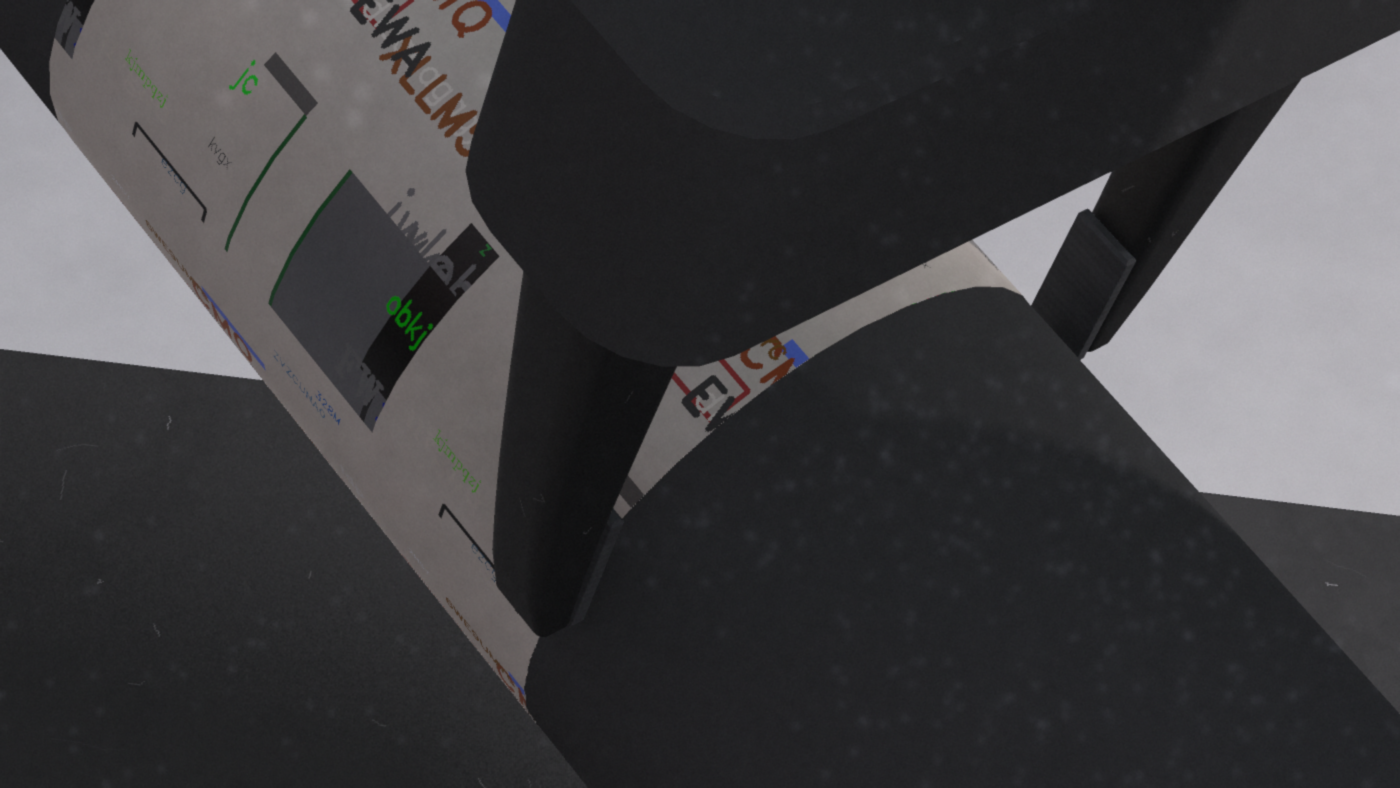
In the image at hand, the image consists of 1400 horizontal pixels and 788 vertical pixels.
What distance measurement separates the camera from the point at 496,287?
50.0 centimetres

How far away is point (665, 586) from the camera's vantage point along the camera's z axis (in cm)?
48.6

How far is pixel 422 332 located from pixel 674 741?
0.064 meters

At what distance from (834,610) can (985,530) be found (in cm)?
2.1

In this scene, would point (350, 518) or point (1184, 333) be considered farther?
point (1184, 333)

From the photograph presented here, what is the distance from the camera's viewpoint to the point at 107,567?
0.862 meters

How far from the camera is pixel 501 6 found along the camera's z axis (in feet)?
1.682

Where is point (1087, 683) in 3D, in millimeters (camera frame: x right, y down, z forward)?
(47, 35, 469)

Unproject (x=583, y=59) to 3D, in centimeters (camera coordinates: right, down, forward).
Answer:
(-1.2, -3.4, 39.1)

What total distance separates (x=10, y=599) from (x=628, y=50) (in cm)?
49.9

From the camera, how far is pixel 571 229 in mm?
405

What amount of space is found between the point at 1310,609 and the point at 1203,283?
1.143 metres

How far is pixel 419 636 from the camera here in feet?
2.780

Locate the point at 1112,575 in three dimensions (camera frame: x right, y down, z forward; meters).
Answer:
(0.051, 0.022, 0.479)

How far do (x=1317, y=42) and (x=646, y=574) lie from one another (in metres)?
0.107

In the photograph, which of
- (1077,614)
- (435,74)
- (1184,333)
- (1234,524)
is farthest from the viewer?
(1184,333)

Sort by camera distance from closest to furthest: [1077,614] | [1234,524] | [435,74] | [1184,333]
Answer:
[1077,614] → [435,74] → [1234,524] → [1184,333]

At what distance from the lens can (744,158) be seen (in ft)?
1.265

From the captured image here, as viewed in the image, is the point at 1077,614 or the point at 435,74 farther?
the point at 435,74

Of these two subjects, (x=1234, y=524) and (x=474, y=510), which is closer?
(x=474, y=510)

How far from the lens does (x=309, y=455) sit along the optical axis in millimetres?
882

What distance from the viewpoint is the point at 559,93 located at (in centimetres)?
39.7

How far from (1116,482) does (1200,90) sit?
0.212ft
